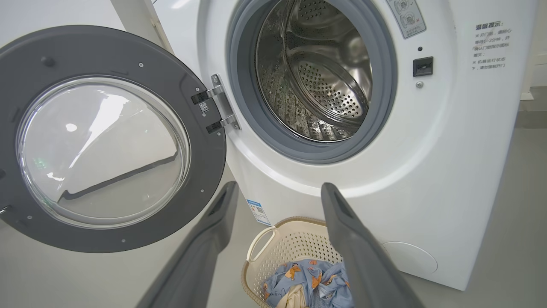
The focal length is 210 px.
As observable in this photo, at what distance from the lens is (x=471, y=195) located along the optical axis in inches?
10.94

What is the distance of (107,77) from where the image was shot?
36.5 centimetres

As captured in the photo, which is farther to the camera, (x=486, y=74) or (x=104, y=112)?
(x=104, y=112)

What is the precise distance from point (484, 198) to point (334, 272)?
0.315 metres

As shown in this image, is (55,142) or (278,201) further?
(278,201)

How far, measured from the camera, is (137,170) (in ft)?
1.441

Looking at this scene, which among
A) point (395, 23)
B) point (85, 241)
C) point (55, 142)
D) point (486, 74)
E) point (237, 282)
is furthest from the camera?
point (237, 282)

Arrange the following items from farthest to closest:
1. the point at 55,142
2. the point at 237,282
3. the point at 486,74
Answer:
1. the point at 237,282
2. the point at 55,142
3. the point at 486,74

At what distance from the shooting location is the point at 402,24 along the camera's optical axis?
23.6 centimetres

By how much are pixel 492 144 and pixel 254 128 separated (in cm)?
39.3

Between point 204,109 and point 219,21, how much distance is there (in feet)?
0.577

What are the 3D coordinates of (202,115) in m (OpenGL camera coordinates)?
(-0.150, 0.085, -0.466)

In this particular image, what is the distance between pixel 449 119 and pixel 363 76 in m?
0.395

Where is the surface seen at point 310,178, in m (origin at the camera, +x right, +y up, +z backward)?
(0.090, -0.056, -0.481)

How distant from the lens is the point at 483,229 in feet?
0.954

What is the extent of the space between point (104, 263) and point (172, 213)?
596 mm

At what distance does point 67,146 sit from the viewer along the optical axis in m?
0.367

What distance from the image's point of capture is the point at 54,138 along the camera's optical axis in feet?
1.164

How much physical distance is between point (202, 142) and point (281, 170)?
19.8 cm

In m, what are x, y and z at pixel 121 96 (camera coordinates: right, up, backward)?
(-0.274, 0.105, -0.381)

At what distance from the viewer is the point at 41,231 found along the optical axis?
378 mm

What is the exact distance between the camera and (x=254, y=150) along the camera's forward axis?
0.537m

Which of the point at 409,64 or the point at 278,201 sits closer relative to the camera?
the point at 409,64
